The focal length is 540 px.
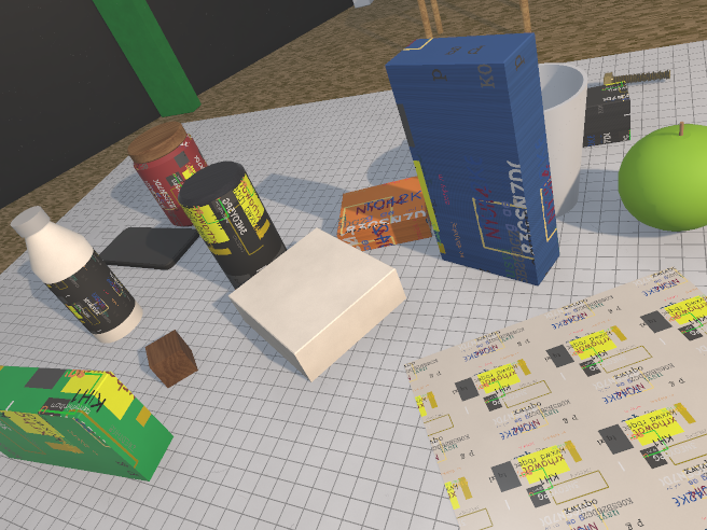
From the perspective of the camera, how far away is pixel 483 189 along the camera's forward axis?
393 millimetres

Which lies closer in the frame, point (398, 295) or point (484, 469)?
point (484, 469)

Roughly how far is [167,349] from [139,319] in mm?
120

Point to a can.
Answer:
[231, 220]

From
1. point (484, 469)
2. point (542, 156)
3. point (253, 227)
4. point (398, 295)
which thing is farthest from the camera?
point (253, 227)

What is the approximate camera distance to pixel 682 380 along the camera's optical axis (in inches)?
13.24

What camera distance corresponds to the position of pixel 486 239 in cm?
42.9

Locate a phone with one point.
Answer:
(149,247)

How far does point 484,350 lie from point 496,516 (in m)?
0.12

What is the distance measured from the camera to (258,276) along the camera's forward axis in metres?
0.49

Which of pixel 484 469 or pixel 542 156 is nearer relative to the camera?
pixel 484 469

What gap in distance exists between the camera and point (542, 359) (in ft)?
1.24

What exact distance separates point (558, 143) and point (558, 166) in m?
0.02

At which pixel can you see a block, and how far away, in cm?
[170, 359], 46.4 cm

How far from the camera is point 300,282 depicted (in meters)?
0.47

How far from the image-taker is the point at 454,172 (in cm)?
40.1

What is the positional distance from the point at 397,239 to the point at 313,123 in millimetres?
353

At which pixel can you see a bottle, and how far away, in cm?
[78,276], 50.6 cm

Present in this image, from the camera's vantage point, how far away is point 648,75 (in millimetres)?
582

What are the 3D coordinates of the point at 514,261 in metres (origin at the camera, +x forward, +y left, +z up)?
(0.425, -0.126, 0.003)

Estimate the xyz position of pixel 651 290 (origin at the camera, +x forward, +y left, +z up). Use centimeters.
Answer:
(39.2, -21.3, -1.8)
